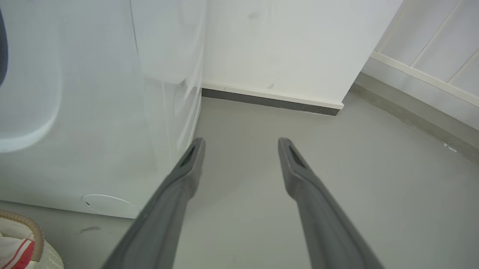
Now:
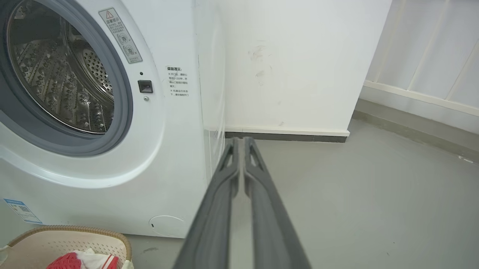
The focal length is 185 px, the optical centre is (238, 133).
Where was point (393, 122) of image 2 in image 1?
[388, 100]
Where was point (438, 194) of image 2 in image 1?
[422, 182]
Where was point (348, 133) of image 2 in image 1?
[341, 106]
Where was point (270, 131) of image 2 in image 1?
[256, 93]
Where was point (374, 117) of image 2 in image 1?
[369, 92]
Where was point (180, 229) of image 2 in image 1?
[127, 210]
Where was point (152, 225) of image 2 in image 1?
[86, 203]
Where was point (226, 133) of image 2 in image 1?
[202, 90]
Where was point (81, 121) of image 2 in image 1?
out of view
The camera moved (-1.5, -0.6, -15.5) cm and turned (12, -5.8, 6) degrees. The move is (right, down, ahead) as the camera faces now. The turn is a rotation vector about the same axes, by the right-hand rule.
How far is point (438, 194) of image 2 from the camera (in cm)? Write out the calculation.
Same point in image 1: (422, 182)
Lens distortion: too large to triangulate
Depth ≈ 73.1 cm
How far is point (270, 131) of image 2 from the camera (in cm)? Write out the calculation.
Same point in image 1: (256, 93)
Lens distortion: small
With the camera's turn undone = (256, 93) rotated by (-12, 5.8, -6) degrees = (272, 129)
Parallax in x = 272 − 270 = 2 px, too small to triangulate
Depth ≈ 104.0 cm
